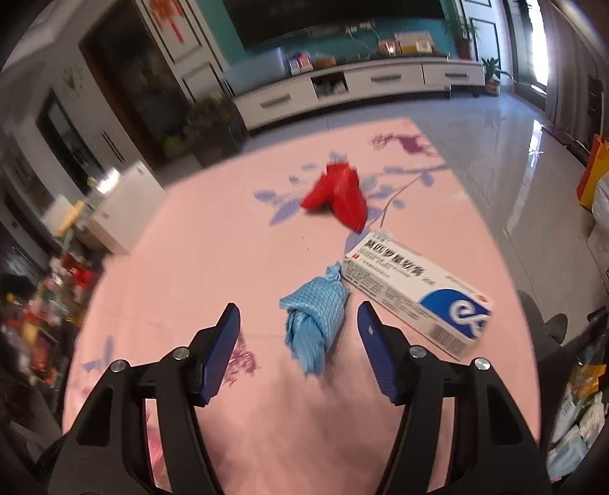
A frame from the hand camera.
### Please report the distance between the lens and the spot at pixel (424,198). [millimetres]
247 mm from the camera.

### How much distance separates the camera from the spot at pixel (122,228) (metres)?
0.383 m from the camera.

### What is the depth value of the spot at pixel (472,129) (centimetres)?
About 98.1 cm.

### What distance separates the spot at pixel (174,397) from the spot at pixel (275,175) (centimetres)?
Somewhere around 36.6 cm.

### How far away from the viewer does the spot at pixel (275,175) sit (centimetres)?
It's 38.0 cm away.

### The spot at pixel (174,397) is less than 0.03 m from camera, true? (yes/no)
no

